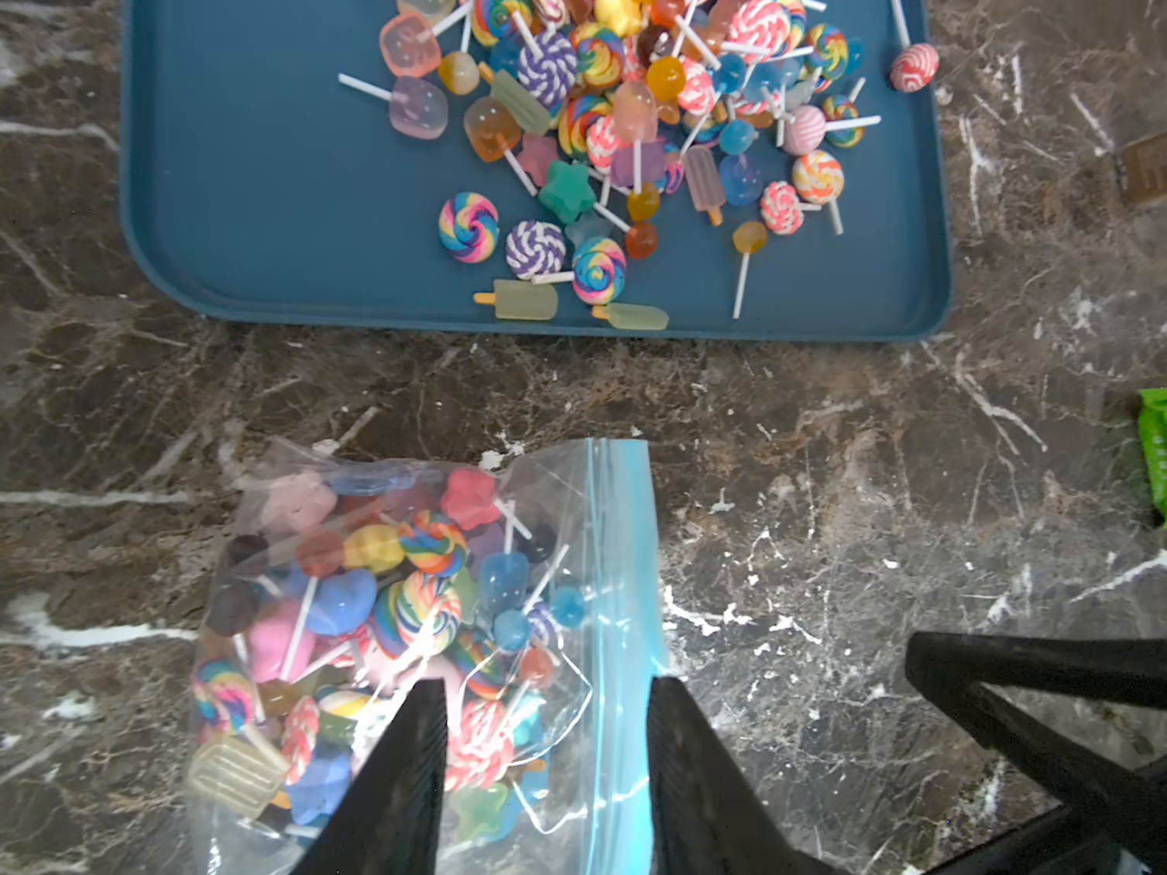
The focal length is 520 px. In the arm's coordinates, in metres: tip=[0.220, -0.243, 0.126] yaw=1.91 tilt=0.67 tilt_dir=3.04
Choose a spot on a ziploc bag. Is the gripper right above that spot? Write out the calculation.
Ziploc bag: at (418, 620)
Going straight down, the gripper lands at: (457, 603)
Gap right in the image ≈ -0.014 m
Gap up in the image ≈ -0.004 m
Image right, in the arm's axes = (cos(yaw), sin(yaw)) = (cos(1.91), sin(1.91)) = (-0.333, 0.943)
Image up, in the arm's axes = (-sin(yaw), cos(yaw)) = (-0.943, -0.333)
Move = gap right × image right + gap up × image up = -0.014 × (-0.333, 0.943) + (-0.004) × (-0.943, -0.333) = (0.008, -0.012) m
New position = tip + move = (0.220, -0.243) + (0.008, -0.012) = (0.228, -0.255) m
Length of the move = √(0.008² + (-0.012)²) = 0.014 m
Lined up (within 0.02 m)? 0.014 < 0.02, so yes
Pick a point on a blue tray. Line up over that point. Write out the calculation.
Blue tray: at (251, 191)
Going straight down, the gripper lands at: (457, 603)
Gap right in the image ≈ -0.076 m
Gap up in the image ≈ 0.139 m
Image right, in the arm's axes = (cos(yaw), sin(yaw)) = (cos(1.91), sin(1.91)) = (-0.333, 0.943)
Image up, in the arm's axes = (-sin(yaw), cos(yaw)) = (-0.943, -0.333)
Move = gap right × image right + gap up × image up = -0.076 × (-0.333, 0.943) + 0.139 × (-0.943, -0.333) = (-0.106, -0.118) m
New position = tip + move = (0.220, -0.243) + (-0.106, -0.118) = (0.114, -0.361) m
Length of the move = √((-0.106)² + (-0.118)²) = 0.159 m
Lined up before moving (within 0.02 m)? 0.159 ≥ 0.02, so no
